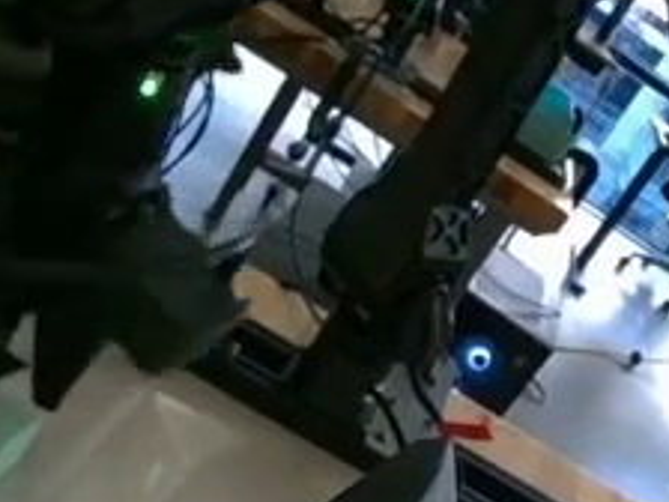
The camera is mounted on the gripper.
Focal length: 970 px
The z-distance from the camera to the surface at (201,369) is 0.646m.
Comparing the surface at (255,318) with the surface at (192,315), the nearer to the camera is the surface at (192,315).
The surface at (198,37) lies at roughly 0.405m from the camera.
